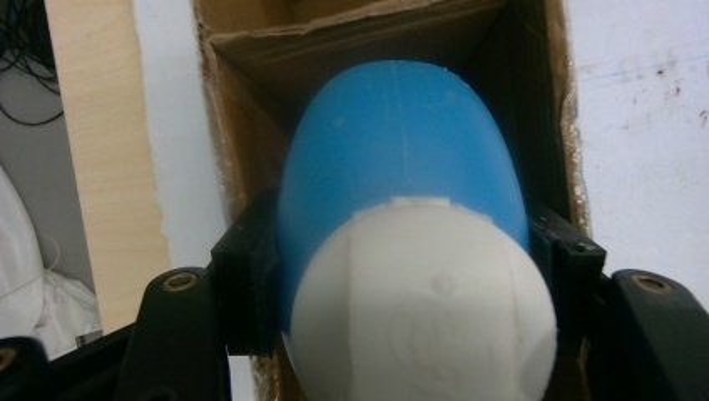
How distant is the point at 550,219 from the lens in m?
0.086

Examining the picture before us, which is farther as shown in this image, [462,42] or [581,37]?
[581,37]

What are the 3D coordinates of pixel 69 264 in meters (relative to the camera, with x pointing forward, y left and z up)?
(1.062, 0.843, -0.189)

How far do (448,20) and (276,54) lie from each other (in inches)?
2.26

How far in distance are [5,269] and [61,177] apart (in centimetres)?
28.7

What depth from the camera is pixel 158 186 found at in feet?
0.961

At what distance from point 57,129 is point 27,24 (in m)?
0.278

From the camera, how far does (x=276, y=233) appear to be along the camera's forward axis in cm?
8.6

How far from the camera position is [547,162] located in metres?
0.092

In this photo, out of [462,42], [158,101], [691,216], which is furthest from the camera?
[158,101]

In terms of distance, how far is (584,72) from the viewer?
0.817ft

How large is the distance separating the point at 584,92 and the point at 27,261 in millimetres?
1367

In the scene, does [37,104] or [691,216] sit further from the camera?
[37,104]

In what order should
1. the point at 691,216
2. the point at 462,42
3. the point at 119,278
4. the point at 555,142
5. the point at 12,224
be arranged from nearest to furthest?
1. the point at 555,142
2. the point at 462,42
3. the point at 691,216
4. the point at 119,278
5. the point at 12,224

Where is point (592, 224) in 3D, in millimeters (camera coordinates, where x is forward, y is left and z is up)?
(250, -165, -17)

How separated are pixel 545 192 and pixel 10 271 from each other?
1.380 m

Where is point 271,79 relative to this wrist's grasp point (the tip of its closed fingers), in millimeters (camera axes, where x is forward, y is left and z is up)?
(21, 41, 53)

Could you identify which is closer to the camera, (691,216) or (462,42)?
(462,42)

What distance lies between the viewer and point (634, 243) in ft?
0.814

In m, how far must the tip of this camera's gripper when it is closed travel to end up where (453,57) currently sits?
0.081

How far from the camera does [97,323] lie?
40.61 inches

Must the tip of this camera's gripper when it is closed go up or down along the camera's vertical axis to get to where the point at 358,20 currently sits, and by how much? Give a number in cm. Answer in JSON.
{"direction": "up", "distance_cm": 6.1}

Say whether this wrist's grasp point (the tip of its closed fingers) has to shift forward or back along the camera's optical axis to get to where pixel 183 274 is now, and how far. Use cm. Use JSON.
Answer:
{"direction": "back", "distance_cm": 4.0}

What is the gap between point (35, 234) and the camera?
1.068 metres

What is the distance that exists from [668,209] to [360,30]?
0.267m

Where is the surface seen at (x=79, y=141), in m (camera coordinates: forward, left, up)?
(0.309, 0.237, 0.051)

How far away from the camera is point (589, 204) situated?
0.820 ft
